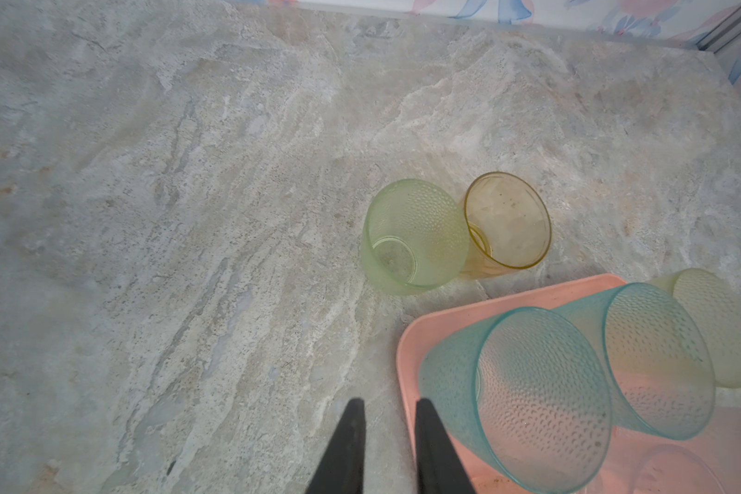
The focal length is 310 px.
Prompt: Does the salmon-pink tray at column 435, row 326 fall inside a 9.2 centimeters radius around the gripper's fingertips? Write 1 for yes and 0 for no.
Response: 0

Prompt: Keeping the gripper fixed, which way in the image must the frosted dimpled plastic tumbler at column 642, row 334 be moved to line up with it: left or right?
Response: left

